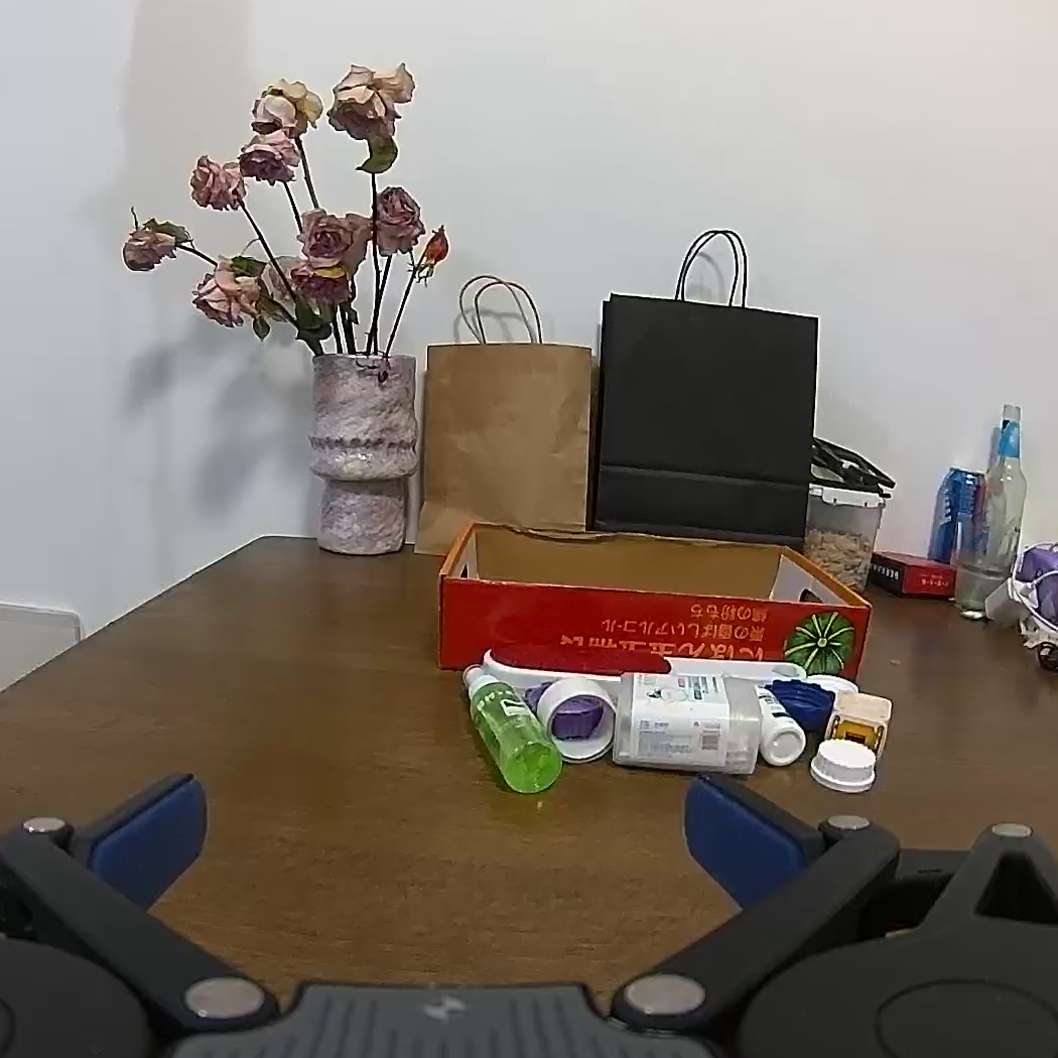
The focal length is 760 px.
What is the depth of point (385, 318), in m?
0.929
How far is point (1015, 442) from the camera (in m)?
0.800
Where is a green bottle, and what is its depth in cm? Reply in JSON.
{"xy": [521, 747], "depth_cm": 38.5}
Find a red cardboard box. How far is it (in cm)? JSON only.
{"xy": [510, 587], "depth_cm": 52.3}
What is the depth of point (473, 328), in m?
0.922
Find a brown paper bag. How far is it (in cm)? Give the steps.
Location: (504, 410)
Endpoints: (424, 413), (591, 421)
Apparent size = √((591 − 424)² + (421 − 413)²) = 167 px
Actual size ≈ 20.8 cm
Distance = focal length × actual size ÷ apparent size = 760 × 20.8 ÷ 167 = 94.7 cm
